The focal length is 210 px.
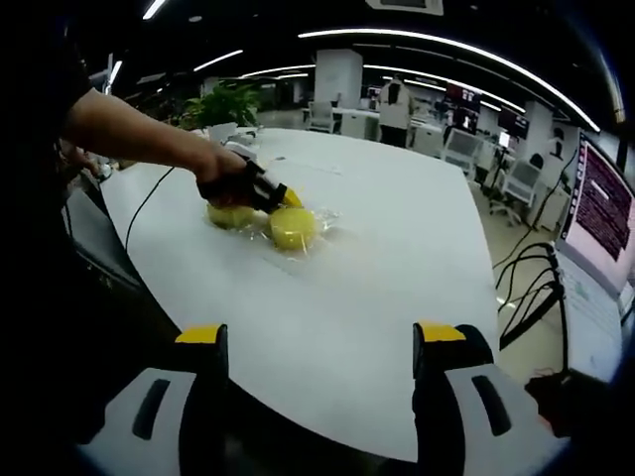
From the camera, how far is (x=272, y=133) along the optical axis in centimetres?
118.9

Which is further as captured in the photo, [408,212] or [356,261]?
[408,212]

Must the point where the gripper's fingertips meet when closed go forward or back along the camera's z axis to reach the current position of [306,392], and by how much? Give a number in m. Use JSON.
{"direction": "forward", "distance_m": 0.045}

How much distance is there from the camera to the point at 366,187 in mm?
557

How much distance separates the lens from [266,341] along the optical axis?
21.9 cm

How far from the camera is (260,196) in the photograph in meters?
0.36

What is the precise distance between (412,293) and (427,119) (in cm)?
607.9

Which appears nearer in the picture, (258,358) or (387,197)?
(258,358)

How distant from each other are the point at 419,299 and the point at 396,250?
11.0 centimetres

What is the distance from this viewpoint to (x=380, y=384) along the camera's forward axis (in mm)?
178

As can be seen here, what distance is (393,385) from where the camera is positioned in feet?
0.58

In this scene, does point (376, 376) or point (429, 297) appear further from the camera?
point (429, 297)

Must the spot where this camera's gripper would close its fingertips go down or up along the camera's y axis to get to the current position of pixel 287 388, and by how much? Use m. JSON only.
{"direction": "down", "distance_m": 0.106}

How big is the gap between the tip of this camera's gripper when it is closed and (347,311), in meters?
0.14

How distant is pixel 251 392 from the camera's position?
166 millimetres

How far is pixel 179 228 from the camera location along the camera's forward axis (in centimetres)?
38.6

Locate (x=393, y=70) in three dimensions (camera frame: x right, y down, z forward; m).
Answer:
(2.035, -4.526, 4.226)

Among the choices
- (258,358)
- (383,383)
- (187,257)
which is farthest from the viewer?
(187,257)

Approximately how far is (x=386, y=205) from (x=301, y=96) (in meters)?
5.81

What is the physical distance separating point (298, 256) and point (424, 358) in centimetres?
27.9

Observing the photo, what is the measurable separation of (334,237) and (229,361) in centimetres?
26.8

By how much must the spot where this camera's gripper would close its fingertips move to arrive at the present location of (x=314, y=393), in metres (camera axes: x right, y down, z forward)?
(-0.017, 0.109, 0.044)

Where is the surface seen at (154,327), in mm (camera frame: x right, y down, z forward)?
(-232, 131, 204)

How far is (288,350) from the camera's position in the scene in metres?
0.21

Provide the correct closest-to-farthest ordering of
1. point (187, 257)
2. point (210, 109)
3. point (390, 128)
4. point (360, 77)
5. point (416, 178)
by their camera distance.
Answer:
point (187, 257) < point (416, 178) < point (210, 109) < point (390, 128) < point (360, 77)

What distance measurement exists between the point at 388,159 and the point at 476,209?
1.410ft

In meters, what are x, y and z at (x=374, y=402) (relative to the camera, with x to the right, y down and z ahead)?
(0.057, 0.175, 0.162)
